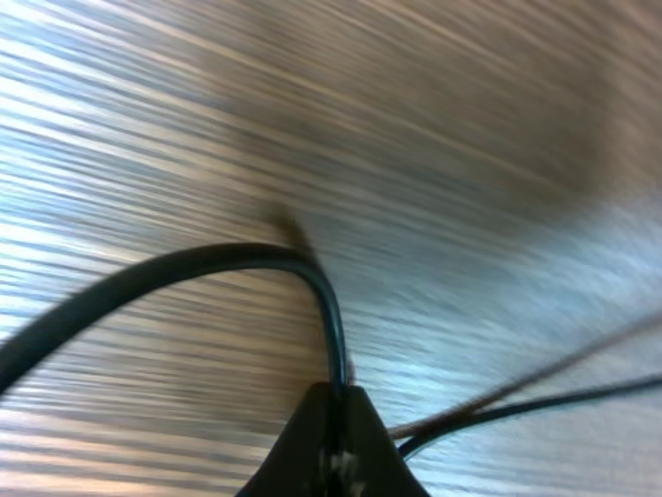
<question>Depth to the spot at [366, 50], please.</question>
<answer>approx. 6.8 centimeters</answer>
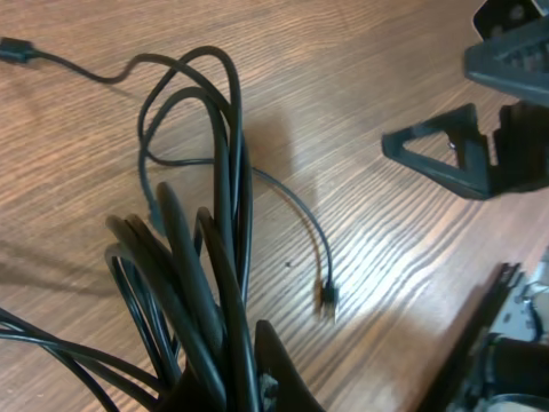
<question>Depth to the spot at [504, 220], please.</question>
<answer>approx. 52.6 centimeters</answer>
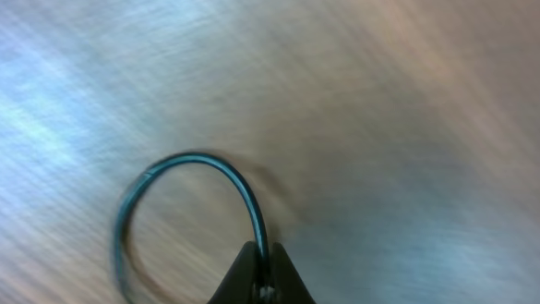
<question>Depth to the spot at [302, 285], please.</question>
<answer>approx. 6.7 centimeters</answer>
